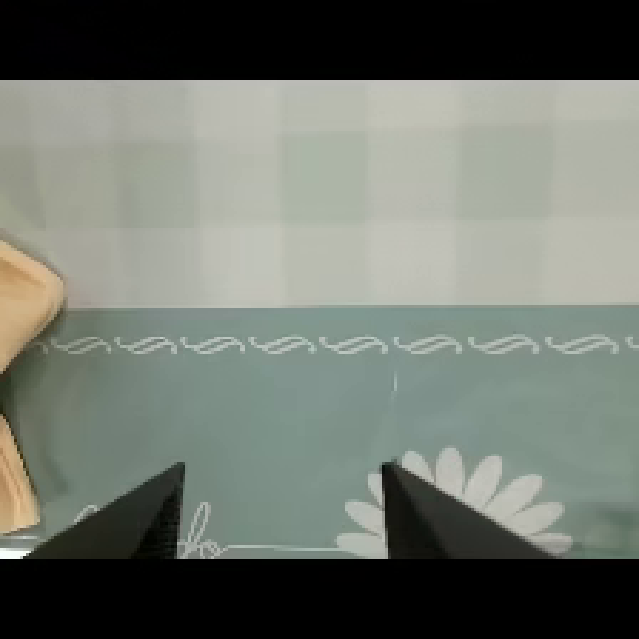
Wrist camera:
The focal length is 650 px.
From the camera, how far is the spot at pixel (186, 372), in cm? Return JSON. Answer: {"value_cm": 34.1}
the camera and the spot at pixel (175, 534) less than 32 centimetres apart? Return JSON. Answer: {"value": true}
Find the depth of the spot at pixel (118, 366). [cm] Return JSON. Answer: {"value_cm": 34.5}
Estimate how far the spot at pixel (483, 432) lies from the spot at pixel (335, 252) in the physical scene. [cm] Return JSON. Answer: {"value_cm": 11.7}
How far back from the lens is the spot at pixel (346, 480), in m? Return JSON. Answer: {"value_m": 0.346}
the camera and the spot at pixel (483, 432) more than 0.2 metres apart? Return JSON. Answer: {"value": true}
